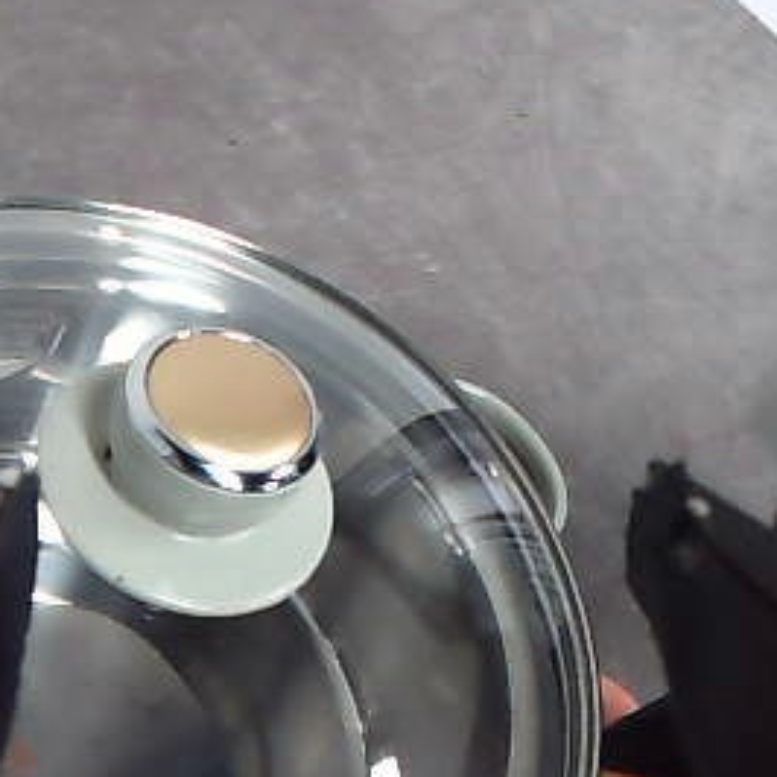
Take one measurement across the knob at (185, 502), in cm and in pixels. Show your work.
Physical size ~ 5.9 cm
Endpoints: (185, 331), (185, 611)
Size in pixels = 611 - 331 = 280 px
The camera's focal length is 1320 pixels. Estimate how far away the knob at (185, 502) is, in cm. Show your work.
Depth = focal length * physical size / size in pixels = 1320 * 5.9 / 280 = 27.8 cm
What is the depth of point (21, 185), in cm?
60.8
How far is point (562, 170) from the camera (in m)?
0.813
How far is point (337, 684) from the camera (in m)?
0.396
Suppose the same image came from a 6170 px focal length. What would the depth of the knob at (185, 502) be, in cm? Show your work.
Depth = focal length * physical size / size in pixels = 6170 * 5.9 / 280 = 130.0 cm
